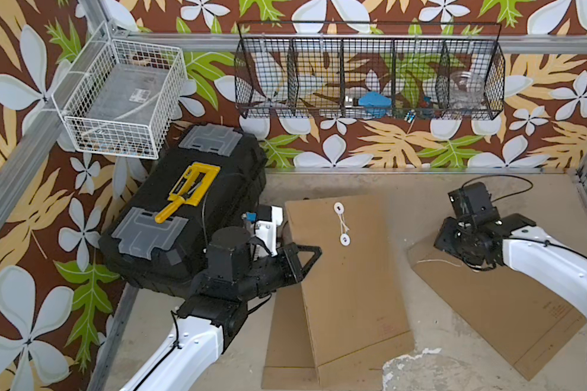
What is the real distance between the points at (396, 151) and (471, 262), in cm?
46.8
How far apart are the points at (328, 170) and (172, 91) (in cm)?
49.1
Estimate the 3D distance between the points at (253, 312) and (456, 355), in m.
0.435
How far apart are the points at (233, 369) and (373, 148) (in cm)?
67.5
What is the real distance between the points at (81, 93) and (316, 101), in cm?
51.2
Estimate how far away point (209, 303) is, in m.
0.620
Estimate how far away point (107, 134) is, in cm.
78.8
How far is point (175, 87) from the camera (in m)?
0.912
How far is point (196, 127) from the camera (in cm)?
107.6
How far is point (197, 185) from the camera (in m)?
0.953
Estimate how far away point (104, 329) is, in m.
0.971
